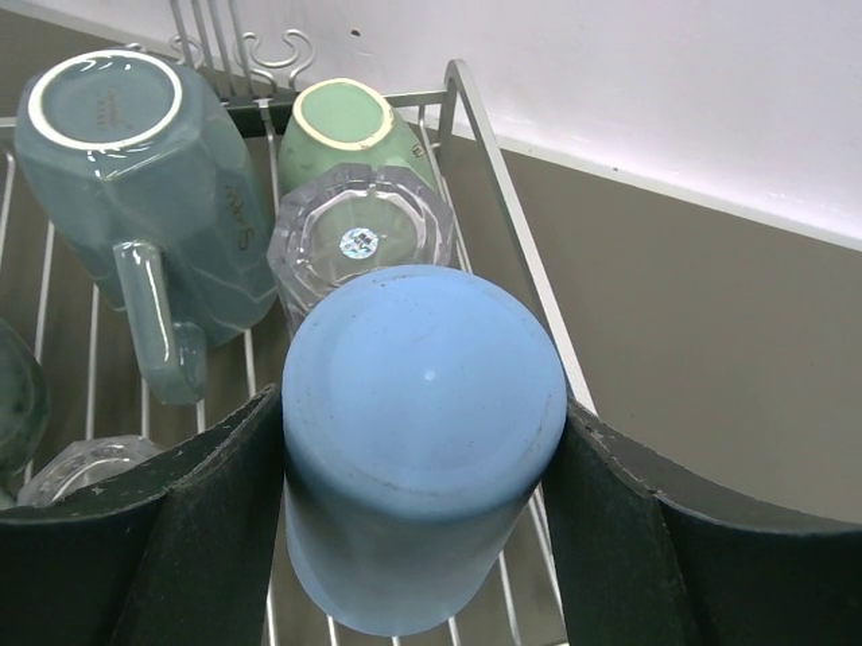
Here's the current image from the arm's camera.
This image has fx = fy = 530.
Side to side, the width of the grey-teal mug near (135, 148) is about 3 in.
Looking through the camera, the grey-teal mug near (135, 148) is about 7 in away.
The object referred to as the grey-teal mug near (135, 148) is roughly 5 in long.
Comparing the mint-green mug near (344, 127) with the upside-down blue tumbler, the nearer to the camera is the upside-down blue tumbler.
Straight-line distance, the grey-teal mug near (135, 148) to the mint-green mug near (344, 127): 4 in.
